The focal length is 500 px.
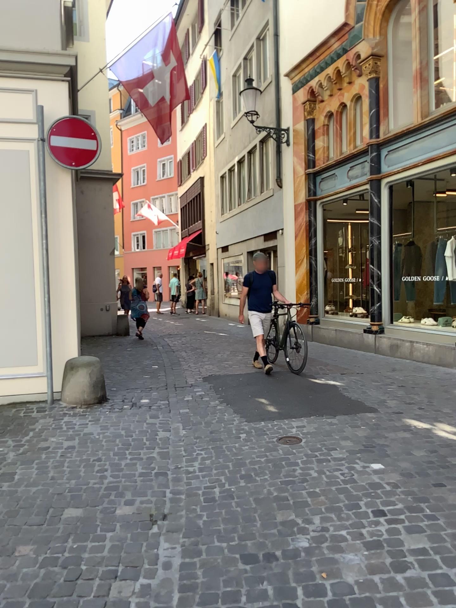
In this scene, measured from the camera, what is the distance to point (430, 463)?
136 inches

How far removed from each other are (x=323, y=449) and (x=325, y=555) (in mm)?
1397

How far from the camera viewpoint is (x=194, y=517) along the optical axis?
9.31ft

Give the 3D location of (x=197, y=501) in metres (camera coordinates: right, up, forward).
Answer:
(-0.19, -1.20, 3.04)

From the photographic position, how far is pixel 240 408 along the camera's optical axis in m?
4.95

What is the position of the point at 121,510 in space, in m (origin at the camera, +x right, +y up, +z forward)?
(-0.63, -1.22, 2.93)

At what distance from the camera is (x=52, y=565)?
2391 millimetres

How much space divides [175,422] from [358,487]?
194 centimetres

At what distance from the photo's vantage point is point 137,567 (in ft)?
7.82

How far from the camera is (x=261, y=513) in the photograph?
285 cm

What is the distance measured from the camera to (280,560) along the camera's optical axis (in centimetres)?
239

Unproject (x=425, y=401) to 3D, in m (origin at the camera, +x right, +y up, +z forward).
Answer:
(1.92, -0.97, 4.92)

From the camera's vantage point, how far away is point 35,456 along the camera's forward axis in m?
3.77

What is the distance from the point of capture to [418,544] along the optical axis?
97.0 inches
